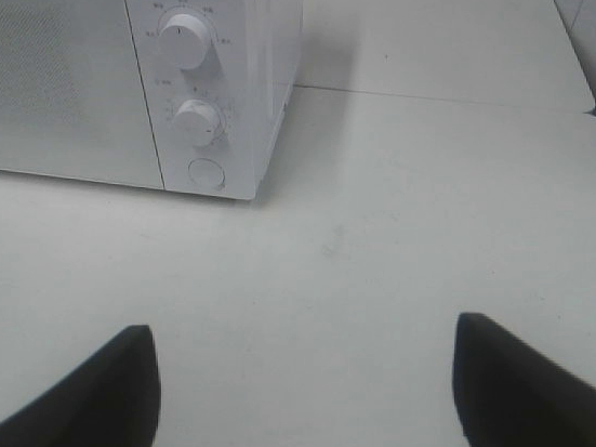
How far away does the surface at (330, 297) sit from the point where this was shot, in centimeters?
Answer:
46.2 cm.
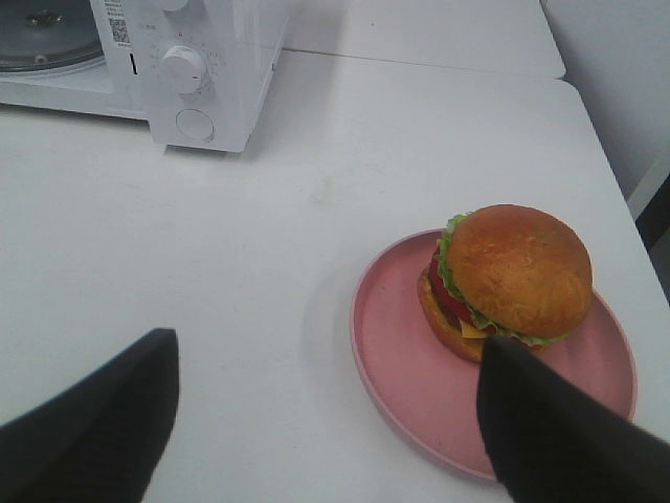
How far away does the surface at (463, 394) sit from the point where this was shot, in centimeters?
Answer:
36.7 cm.
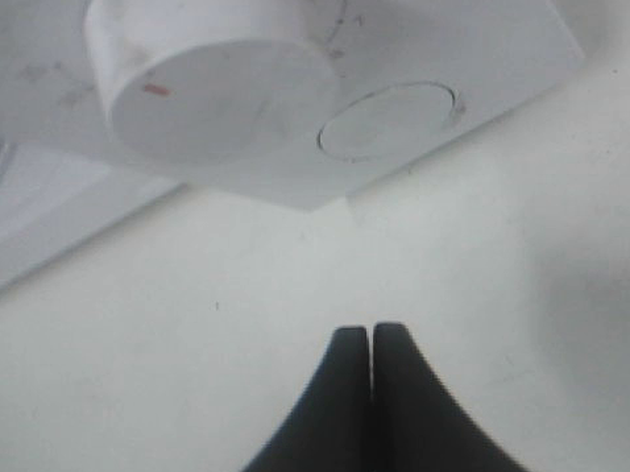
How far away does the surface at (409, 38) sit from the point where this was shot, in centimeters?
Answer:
12.1 cm.
